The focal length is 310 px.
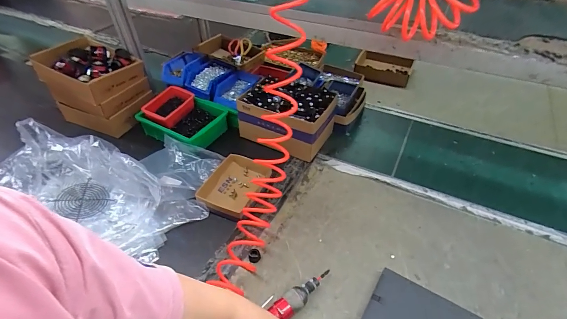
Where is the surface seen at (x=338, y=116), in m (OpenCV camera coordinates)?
(0.172, -0.133, 0.944)

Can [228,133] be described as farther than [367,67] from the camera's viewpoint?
No

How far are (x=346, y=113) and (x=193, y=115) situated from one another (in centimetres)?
48.9

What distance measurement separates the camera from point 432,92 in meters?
1.083

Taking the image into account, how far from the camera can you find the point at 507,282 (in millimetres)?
624

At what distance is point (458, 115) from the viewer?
1.014m

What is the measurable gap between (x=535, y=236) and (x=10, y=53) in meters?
2.240

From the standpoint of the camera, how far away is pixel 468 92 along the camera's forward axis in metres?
1.056

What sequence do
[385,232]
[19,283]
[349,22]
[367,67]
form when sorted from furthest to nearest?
[367,67]
[385,232]
[349,22]
[19,283]

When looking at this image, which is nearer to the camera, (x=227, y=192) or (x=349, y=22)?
(x=349, y=22)

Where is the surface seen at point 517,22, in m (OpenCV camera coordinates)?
(0.472, -0.278, 0.615)

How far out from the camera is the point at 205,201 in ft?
2.437

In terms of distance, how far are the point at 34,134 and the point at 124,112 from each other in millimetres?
231

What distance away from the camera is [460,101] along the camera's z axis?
104.6 cm

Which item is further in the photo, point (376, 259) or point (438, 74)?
point (438, 74)

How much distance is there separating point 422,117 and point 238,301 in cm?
91.1

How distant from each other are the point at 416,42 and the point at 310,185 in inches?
16.63

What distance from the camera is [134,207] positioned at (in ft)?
2.493

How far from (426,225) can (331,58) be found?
856 mm

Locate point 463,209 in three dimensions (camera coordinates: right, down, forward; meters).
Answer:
(0.446, 0.125, 0.756)

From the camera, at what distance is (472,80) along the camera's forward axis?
107.2 centimetres

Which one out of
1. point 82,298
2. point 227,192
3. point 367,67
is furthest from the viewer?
point 367,67

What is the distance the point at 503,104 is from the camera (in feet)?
3.305
